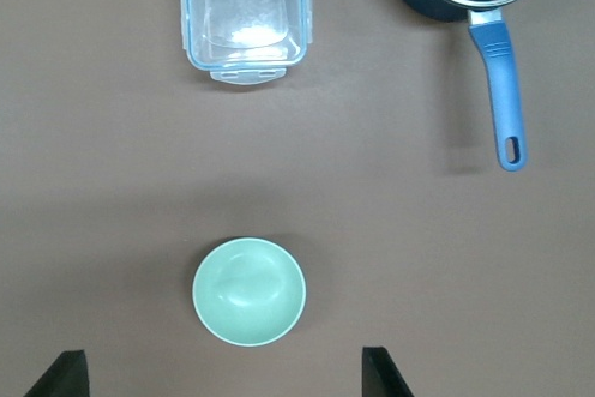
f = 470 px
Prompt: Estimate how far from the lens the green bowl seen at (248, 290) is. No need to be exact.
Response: The green bowl seen at (248, 290) has a depth from the camera of 60 centimetres.

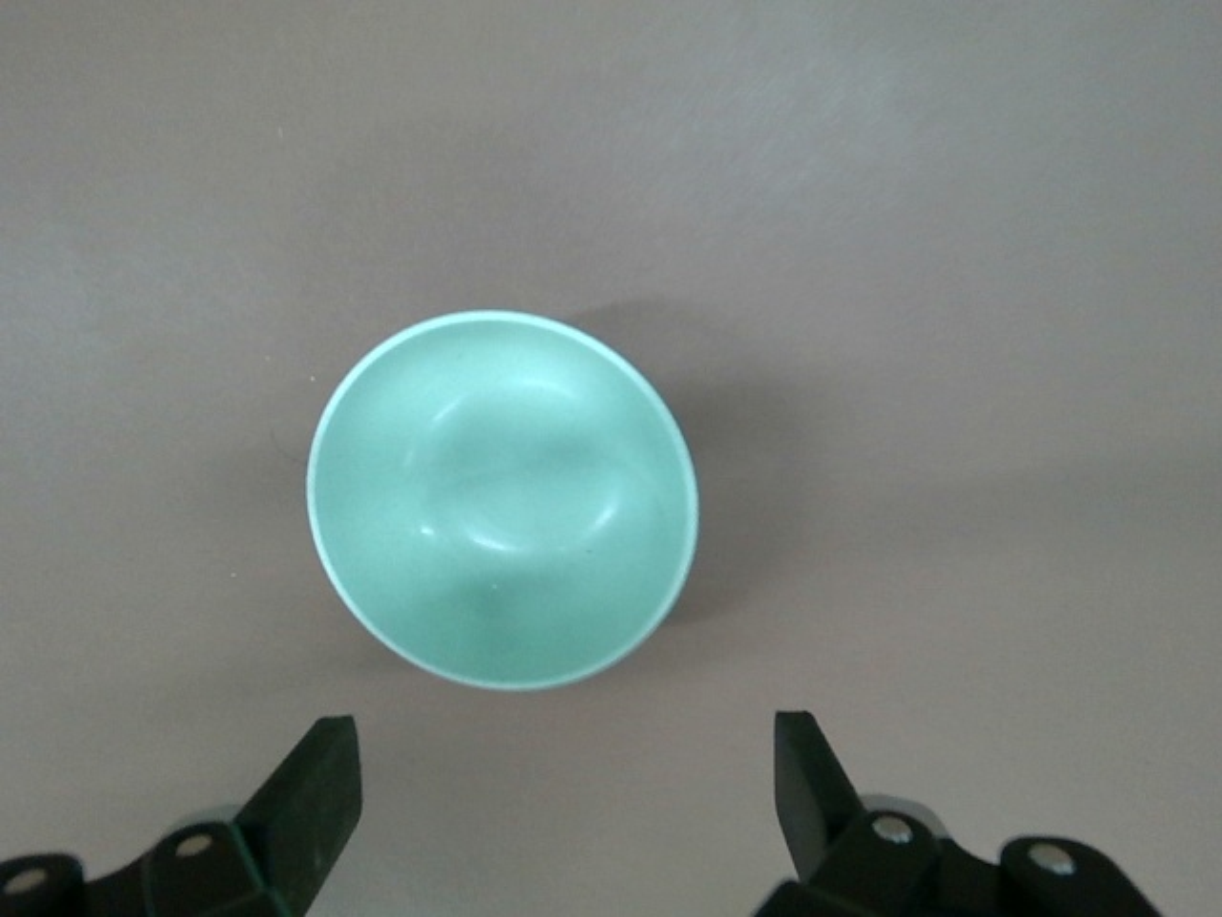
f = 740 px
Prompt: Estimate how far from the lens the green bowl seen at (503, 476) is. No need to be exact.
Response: The green bowl seen at (503, 476) has a depth from the camera of 29 centimetres.

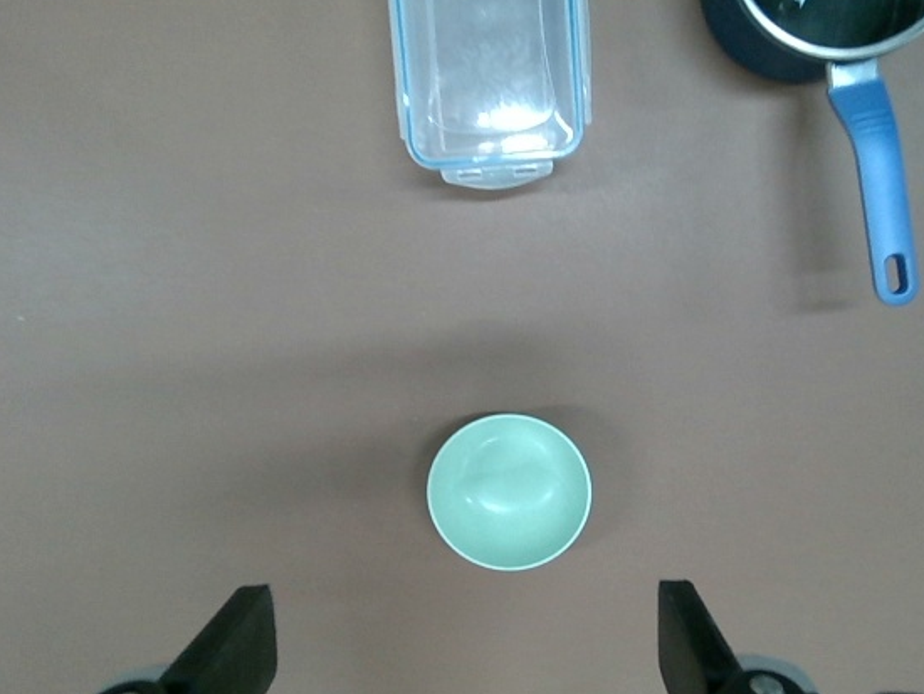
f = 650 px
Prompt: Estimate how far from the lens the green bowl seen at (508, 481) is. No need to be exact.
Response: The green bowl seen at (508, 481) has a depth from the camera of 57 centimetres.

